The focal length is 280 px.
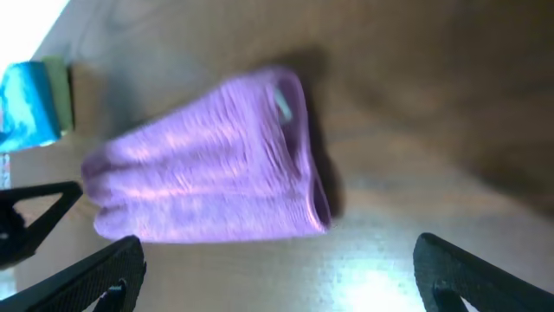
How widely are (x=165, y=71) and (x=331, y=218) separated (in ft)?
0.675

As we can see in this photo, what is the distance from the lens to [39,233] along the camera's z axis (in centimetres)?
24.9

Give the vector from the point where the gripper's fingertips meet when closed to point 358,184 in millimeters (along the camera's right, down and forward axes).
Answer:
(44, -19, 52)

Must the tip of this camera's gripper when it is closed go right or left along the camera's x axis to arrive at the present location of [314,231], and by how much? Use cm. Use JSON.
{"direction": "right", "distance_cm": 2.2}

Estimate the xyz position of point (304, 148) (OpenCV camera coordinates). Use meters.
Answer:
(0.017, -0.003, 0.157)

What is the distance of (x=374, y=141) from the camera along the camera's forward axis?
0.462 ft

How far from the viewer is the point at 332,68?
0.154 metres

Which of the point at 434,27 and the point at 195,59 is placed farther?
the point at 195,59

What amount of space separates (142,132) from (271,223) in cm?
14.3

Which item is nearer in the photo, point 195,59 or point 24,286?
point 195,59

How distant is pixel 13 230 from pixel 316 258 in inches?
10.52

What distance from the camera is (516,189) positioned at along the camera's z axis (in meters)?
0.107

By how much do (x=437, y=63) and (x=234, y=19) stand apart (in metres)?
0.141

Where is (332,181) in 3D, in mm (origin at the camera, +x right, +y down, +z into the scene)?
(32, 15, 156)

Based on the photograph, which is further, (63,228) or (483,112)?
(63,228)

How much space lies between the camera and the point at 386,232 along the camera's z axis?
0.139 metres

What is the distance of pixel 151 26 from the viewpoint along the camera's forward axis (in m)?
0.278

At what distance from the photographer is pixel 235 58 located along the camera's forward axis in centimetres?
20.3

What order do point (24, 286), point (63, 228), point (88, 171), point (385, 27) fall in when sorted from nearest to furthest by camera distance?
point (385, 27), point (88, 171), point (63, 228), point (24, 286)

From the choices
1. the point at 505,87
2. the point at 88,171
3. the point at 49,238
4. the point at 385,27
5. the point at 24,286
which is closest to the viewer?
the point at 505,87

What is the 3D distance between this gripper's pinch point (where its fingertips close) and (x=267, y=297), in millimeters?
116

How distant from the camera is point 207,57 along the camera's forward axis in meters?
0.223

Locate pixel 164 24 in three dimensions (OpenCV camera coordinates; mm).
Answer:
(-104, -122, 263)

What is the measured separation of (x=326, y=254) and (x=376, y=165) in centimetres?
6.0

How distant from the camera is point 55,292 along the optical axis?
6.0cm

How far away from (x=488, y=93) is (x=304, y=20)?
0.336ft

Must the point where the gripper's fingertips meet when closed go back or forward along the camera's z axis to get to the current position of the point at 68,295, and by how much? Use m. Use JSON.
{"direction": "back", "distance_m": 0.033}
